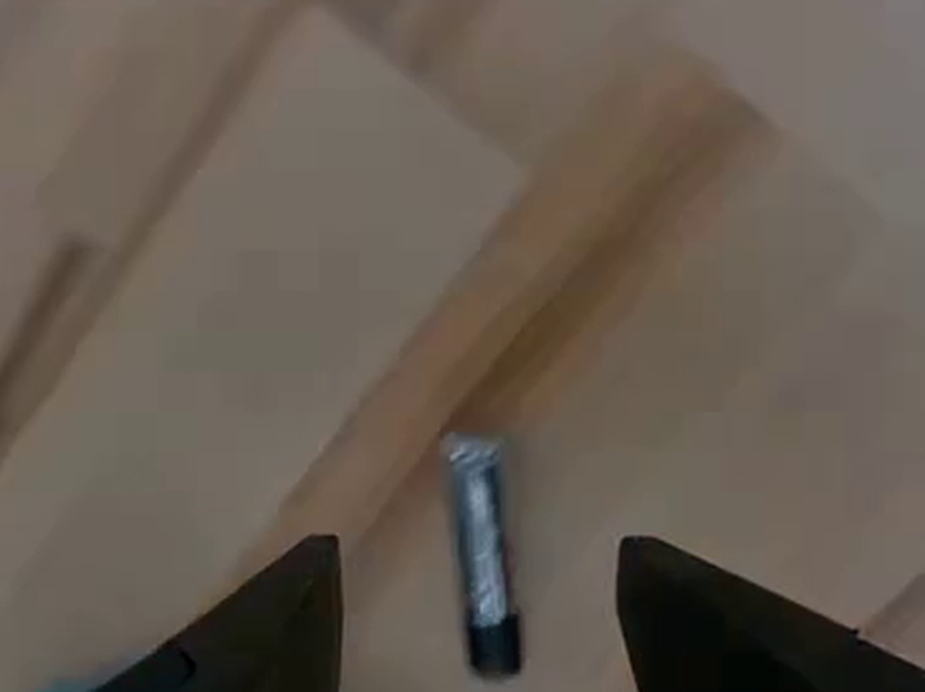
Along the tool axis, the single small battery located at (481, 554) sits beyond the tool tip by 0.8 inches.
